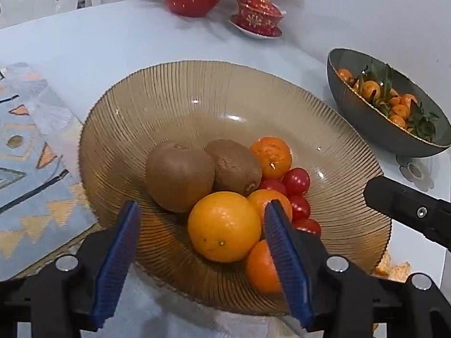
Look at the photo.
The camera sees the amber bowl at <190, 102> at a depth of 32 cm.
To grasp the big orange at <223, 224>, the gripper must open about 5 cm.
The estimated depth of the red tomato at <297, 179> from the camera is 28 cm.
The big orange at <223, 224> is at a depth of 21 cm.
